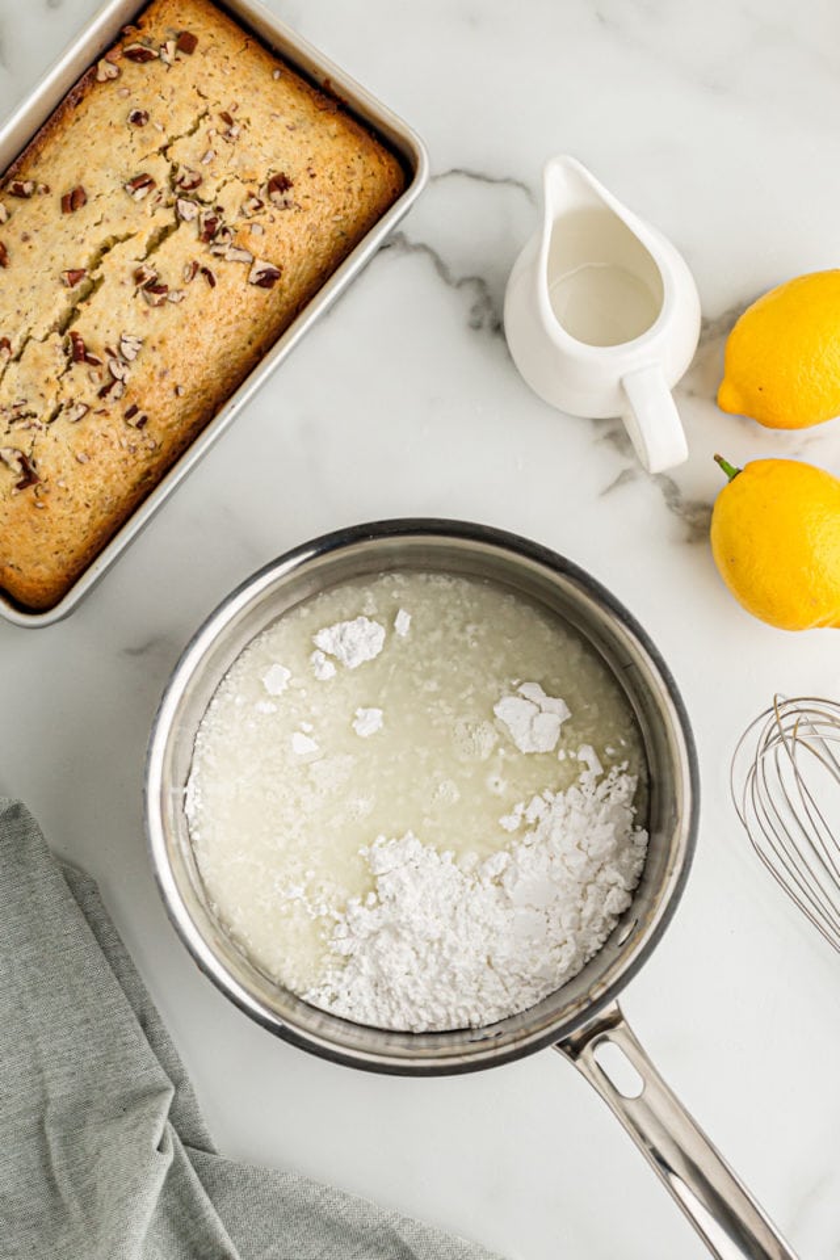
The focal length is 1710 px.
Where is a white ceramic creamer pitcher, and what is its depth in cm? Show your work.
Location: (604, 313)
Endpoints: (554, 158), (656, 470)
Size in the image = √((656 - 554)² + (470 - 158)²) = 328 px
Actual size ≈ 12.0 cm
Distance = focal length × actual size / size in the image = 1710 × 12.0 / 328 = 62.6 cm
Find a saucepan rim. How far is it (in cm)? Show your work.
Location: (341, 1029)
Endpoints: (400, 1072), (424, 517)
Size in the image = √((424 - 400)² + (1072 - 517)²) = 556 px
Actual size ≈ 19.8 cm
Distance = focal length × actual size / size in the image = 1710 × 19.8 / 556 = 60.9 cm
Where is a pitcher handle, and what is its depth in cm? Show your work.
Location: (652, 419)
Endpoints: (639, 368), (664, 470)
Size in the image = √((664 - 639)² + (470 - 368)²) = 105 px
Actual size ≈ 3.8 cm
Distance = focal length × actual size / size in the image = 1710 × 3.8 / 105 = 61.9 cm
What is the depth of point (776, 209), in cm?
67.1
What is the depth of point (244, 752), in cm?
63.8
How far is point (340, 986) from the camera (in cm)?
63.1
